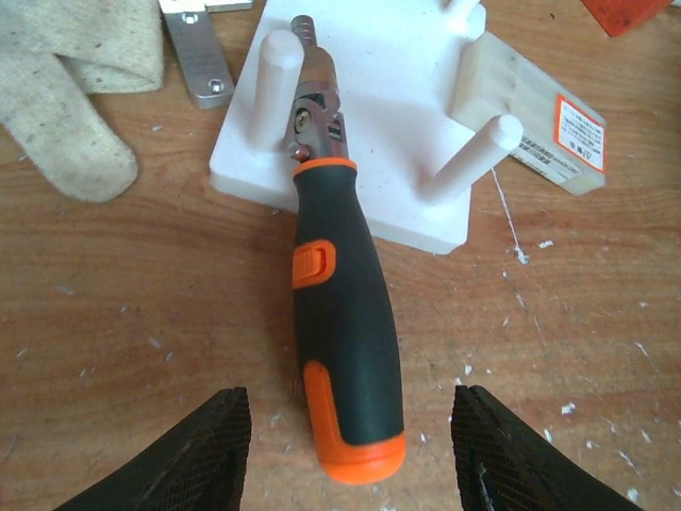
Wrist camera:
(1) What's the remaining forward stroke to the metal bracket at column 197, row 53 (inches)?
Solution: Something like 5.6 in.
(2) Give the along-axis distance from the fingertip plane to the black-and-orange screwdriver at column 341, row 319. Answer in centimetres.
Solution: Estimated 4.8 cm.
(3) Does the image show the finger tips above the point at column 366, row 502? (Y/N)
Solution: Y.
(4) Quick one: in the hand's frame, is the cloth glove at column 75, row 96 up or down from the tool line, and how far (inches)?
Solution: In the tool frame, the vertical correction needed to align with the cloth glove at column 75, row 96 is 2.4 in up.
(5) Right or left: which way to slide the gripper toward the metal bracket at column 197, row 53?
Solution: Left.
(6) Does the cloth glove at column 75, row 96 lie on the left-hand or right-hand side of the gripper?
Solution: Pretty sure it's left.
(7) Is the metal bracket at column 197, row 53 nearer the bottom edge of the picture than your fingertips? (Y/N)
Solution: N.
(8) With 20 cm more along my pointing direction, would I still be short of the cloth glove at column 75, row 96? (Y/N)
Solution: N.
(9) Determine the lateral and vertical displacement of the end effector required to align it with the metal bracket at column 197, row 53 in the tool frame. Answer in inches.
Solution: The gripper should go 2.9 in to the left and 3.0 in up.
